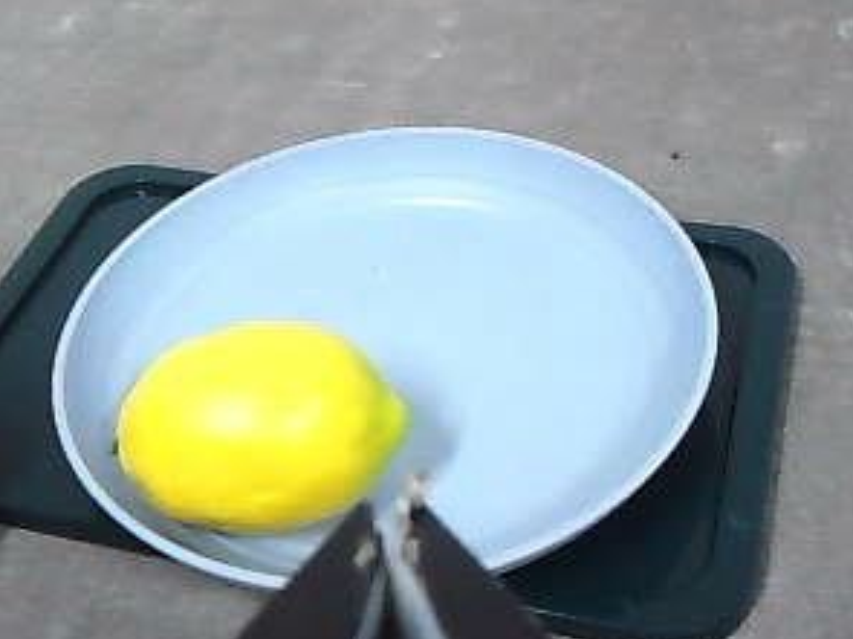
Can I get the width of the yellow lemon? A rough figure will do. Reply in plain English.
Close to 8 centimetres.
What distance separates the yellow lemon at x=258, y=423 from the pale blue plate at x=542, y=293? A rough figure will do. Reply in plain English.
roughly 12 centimetres
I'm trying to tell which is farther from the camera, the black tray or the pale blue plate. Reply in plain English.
That's the pale blue plate.
